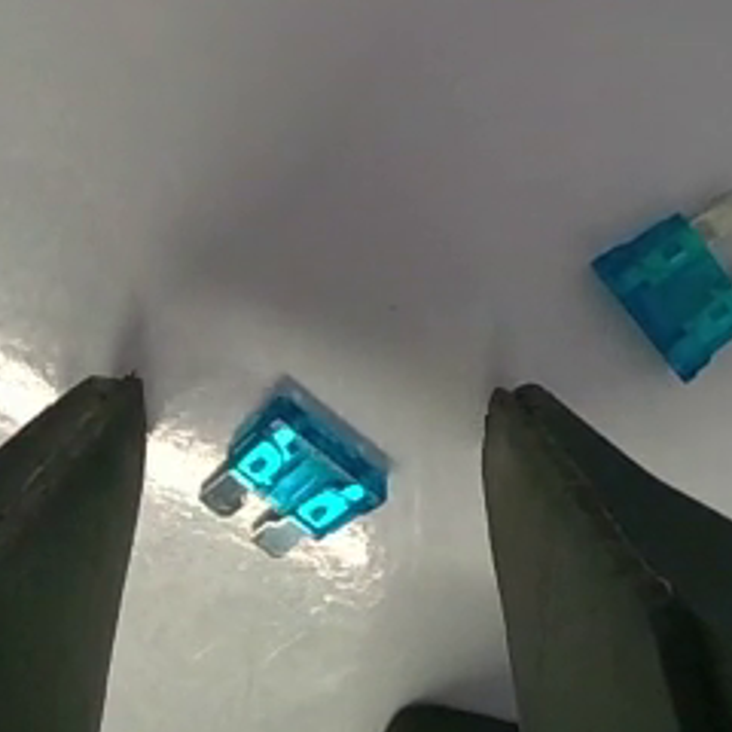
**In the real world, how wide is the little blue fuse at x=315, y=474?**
1.9 centimeters

